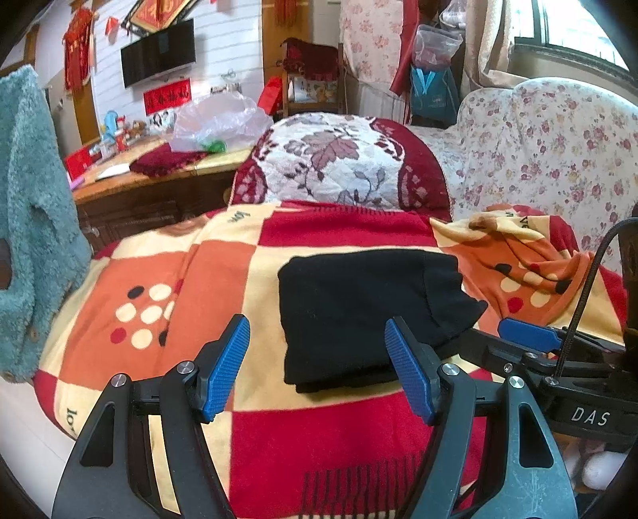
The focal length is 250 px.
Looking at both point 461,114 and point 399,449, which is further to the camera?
point 461,114

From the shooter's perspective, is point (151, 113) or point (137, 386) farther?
point (151, 113)

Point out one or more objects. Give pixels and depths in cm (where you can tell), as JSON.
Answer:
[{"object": "flowered sofa", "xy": [550, 144]}, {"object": "teal fleece garment", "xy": [28, 223]}, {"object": "black pants", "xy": [367, 311], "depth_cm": 22.8}, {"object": "wooden cabinet", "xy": [151, 187], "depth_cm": 68.9}]

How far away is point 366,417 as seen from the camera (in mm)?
199

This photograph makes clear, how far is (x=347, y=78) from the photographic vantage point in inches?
50.94

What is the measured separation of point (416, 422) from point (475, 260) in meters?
0.317

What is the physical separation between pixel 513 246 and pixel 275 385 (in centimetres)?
42.6

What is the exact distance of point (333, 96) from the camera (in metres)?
1.286

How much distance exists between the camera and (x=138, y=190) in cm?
68.7

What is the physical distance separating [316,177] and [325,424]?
0.464m

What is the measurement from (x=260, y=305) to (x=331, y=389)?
0.439ft

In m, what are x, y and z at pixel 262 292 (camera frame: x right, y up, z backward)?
(-0.067, -0.040, -0.306)

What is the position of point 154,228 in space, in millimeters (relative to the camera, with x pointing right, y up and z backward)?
(-639, 128, -812)

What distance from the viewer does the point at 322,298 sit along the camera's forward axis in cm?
23.2

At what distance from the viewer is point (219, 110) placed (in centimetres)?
69.2

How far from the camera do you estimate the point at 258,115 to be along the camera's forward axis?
73.3 cm

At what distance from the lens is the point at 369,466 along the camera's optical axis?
16.1cm
